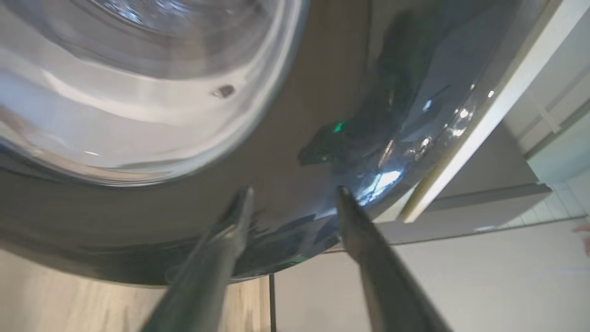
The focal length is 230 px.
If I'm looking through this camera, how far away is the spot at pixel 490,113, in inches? 11.9
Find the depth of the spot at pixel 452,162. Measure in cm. 37.7
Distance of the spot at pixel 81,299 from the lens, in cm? 49.0
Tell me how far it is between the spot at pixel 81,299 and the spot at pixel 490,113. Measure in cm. 87.7
